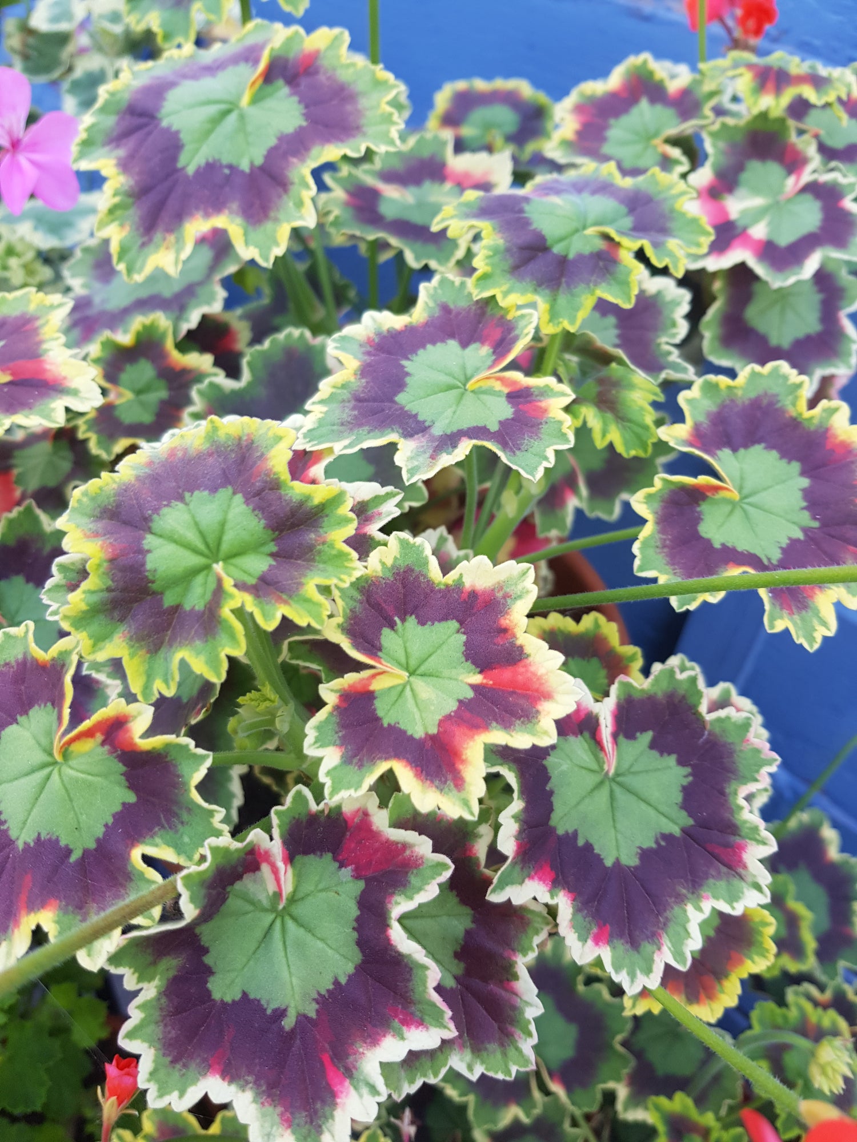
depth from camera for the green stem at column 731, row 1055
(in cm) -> Roughly 24.7 cm
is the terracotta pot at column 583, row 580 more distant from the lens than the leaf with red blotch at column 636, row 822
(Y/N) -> Y
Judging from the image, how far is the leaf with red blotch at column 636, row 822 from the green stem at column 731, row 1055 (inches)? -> Roughly 2.0 in
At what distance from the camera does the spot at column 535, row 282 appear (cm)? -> Roughly 27.9 cm
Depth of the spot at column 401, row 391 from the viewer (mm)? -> Roughly 267 mm
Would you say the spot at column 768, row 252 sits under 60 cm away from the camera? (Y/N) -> Y
